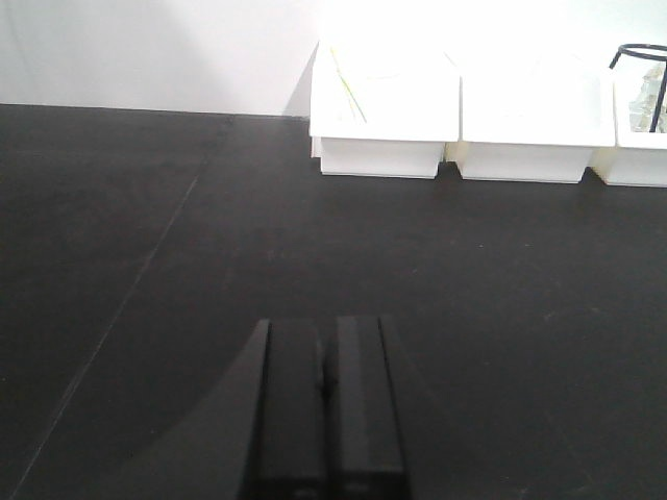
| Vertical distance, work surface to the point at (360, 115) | 1.9 inches |
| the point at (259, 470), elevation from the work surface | 6.9 inches |
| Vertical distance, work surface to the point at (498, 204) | 0.0 inches |
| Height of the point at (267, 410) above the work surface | 6.8 inches |
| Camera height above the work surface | 9.5 inches |
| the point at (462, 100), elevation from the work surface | 3.5 inches |
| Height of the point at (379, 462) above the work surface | 7.0 inches |
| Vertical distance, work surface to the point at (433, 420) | 6.9 inches |
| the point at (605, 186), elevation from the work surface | 0.0 inches |
